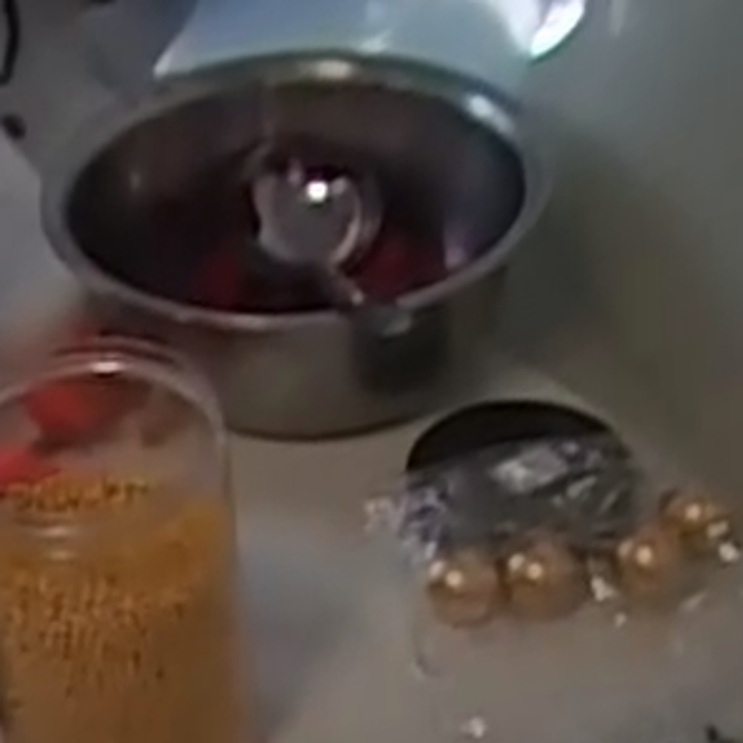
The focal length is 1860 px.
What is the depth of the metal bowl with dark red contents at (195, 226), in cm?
75.4
